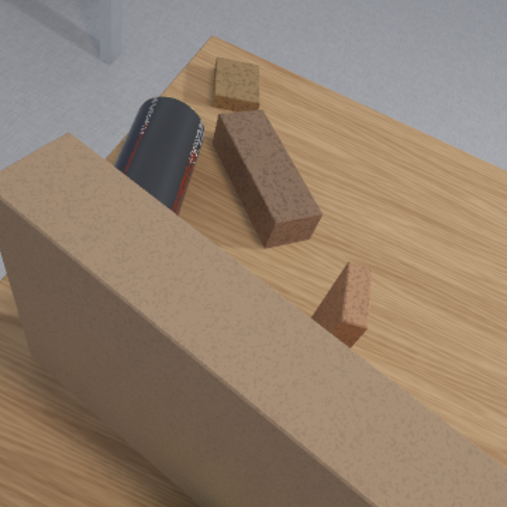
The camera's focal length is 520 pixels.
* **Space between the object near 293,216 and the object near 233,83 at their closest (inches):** 1.2in
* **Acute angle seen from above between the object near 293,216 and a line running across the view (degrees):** 67 deg
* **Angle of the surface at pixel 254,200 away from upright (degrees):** 1 deg
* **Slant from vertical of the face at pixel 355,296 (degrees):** 90 deg
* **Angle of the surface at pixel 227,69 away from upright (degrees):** 90 deg
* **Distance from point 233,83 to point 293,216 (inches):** 6.6in
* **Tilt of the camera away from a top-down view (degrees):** 39 deg
